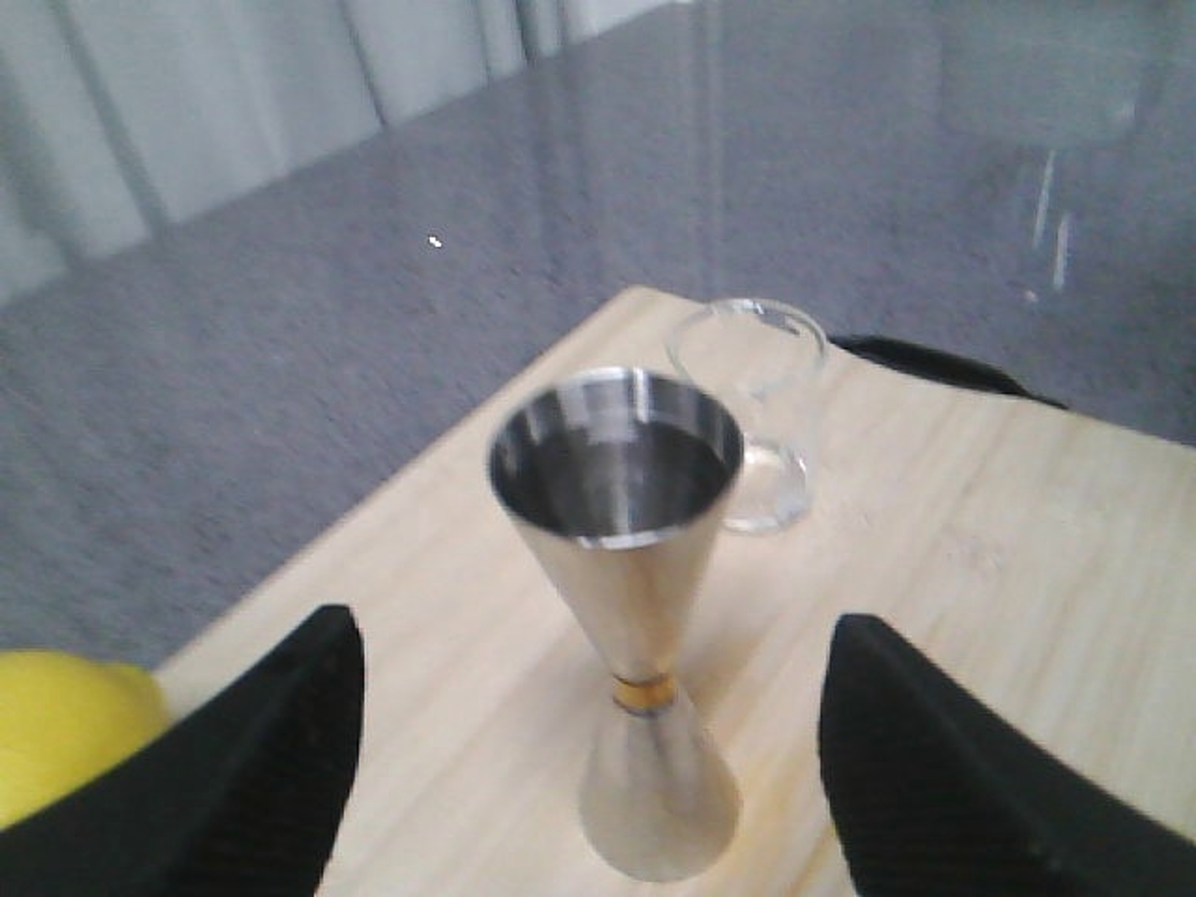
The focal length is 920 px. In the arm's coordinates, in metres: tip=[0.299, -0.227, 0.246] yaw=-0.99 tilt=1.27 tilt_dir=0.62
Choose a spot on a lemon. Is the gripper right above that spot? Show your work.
Lemon: pixel (77, 714)
Going straight down, the gripper lands: below the picture
Gap right in the picture ≈ -0.124 m
Gap up in the picture ≈ 0.052 m
Picture right, in the arm's axes = (cos(yaw), sin(yaw)) = (cos(-0.99), sin(-0.99)) = (0.549, -0.836)
Picture up, in the arm's axes = (-sin(yaw), cos(yaw)) = (0.836, 0.549)
Move = gap right · picture right + gap up · picture up = -0.124 · (0.549, -0.836) + 0.052 · (0.836, 0.549) = (-0.025, 0.132) m
New position = tip + move = (0.299, -0.227) + (-0.025, 0.132) = (0.274, -0.095) m
Length of the move = √((-0.025)² + 0.132²) = 0.134 m
Lined up (within 0.02 m)? 0.134 ≥ 0.02, so no
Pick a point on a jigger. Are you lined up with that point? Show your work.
Jigger: pixel (617, 466)
Going straight down, the gripper lands: below the picture
Gap right in the picture ≈ 0.001 m
Gap up in the picture ≈ 0.064 m
Picture right, in the arm's axes = (cos(yaw), sin(yaw)) = (cos(-0.99), sin(-0.99)) = (0.549, -0.836)
Picture up, in the arm's axes = (-sin(yaw), cos(yaw)) = (0.836, 0.549)
Move = gap right · picture right + gap up · picture up = 0.001 · (0.549, -0.836) + 0.064 · (0.836, 0.549) = (0.054, 0.034) m
New position = tip + move = (0.299, -0.227) + (0.054, 0.034) = (0.353, -0.193) m
Length of the move = √(0.054² + 0.034²) = 0.064 m
Lined up (within 0.02 m)? 0.064 ≥ 0.02, so no
